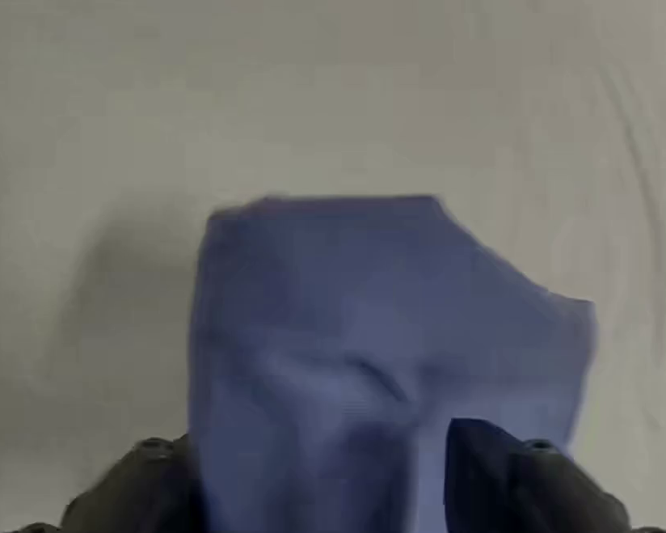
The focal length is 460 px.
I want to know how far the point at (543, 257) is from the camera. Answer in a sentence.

The distance from the camera to the point at (543, 257) is 267 millimetres.

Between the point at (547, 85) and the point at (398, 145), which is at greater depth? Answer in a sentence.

Checking the point at (547, 85) against the point at (398, 145), the farther from the camera turns out to be the point at (547, 85).

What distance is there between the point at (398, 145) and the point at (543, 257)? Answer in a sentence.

The Euclidean distance from the point at (398, 145) to the point at (543, 257) measures 116 millimetres.

